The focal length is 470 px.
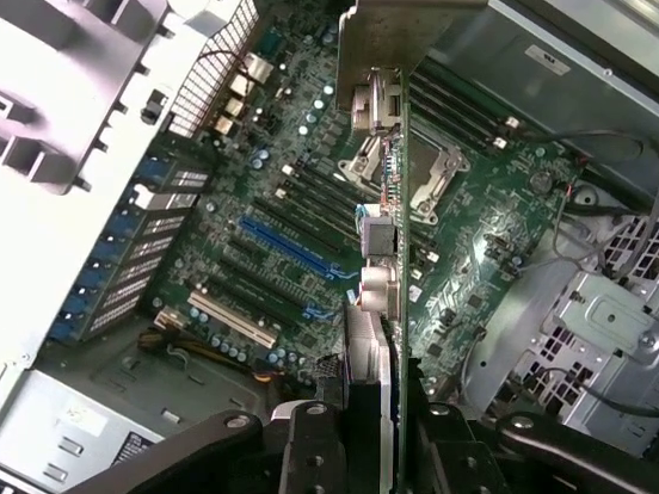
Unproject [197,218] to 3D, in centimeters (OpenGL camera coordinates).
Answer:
(-11.8, 2.5, -42.5)

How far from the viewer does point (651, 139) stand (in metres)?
0.315

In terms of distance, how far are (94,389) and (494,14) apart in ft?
1.121

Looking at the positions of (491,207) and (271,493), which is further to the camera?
(491,207)

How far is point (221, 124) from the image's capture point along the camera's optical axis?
1.314 feet

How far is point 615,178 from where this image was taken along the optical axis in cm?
42.6

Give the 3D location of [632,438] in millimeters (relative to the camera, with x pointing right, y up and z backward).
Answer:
(240, -152, -366)

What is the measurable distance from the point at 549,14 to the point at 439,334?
27.7 cm

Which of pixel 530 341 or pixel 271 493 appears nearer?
pixel 271 493

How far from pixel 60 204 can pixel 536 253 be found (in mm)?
446

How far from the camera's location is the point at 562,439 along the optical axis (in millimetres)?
95

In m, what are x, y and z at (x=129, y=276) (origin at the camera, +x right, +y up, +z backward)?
(-0.151, -0.022, -0.359)

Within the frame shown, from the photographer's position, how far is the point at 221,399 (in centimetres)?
37.7

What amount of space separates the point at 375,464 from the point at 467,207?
1.121 ft

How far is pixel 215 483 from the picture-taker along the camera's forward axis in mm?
96

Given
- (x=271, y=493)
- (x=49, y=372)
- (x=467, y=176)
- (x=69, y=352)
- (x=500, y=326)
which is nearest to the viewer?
(x=271, y=493)

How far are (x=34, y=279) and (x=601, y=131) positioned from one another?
50.5cm

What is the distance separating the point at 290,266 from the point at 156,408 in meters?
0.164

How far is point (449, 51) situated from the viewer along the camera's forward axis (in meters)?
0.384

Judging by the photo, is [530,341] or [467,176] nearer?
[467,176]

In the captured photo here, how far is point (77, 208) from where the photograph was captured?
441 mm

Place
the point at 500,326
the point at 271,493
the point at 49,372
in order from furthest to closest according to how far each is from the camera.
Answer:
the point at 500,326 → the point at 49,372 → the point at 271,493

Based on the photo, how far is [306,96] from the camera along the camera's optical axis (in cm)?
41.1
